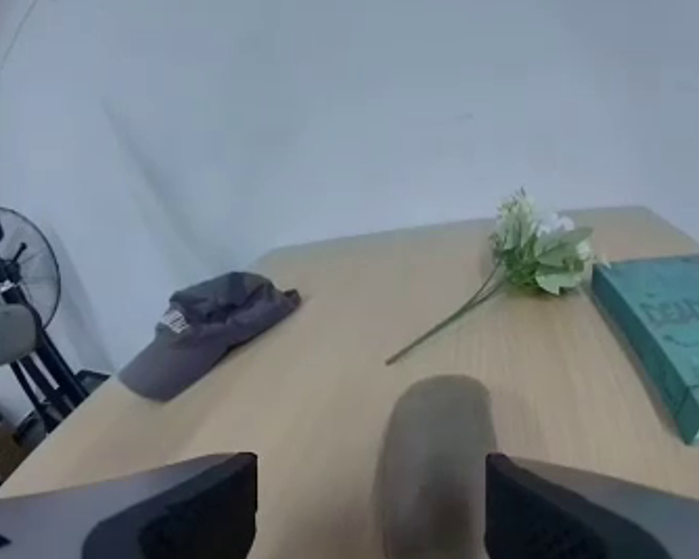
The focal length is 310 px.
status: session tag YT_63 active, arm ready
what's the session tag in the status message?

the session tag is YT_63.

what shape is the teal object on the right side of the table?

flat and rectangular

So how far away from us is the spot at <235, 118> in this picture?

861 millimetres

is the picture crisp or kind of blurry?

a bit soft and blurry

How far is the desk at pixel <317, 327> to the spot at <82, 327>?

2144 millimetres

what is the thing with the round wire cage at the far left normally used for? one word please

cooling

